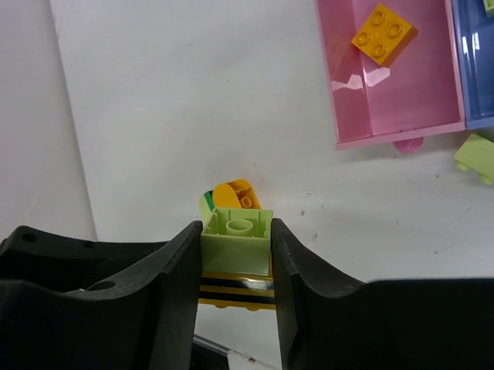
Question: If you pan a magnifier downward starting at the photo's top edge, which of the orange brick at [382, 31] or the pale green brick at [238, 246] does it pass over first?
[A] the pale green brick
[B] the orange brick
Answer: [B] the orange brick

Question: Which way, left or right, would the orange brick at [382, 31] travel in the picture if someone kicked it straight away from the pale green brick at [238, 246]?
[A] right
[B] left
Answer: [A] right

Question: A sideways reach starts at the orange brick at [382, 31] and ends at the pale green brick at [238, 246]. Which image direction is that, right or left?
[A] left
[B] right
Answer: [A] left

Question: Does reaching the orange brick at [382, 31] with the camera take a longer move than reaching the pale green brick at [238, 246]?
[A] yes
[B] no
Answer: [A] yes

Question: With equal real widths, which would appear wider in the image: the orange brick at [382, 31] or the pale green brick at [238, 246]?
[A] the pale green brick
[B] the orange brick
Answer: [A] the pale green brick

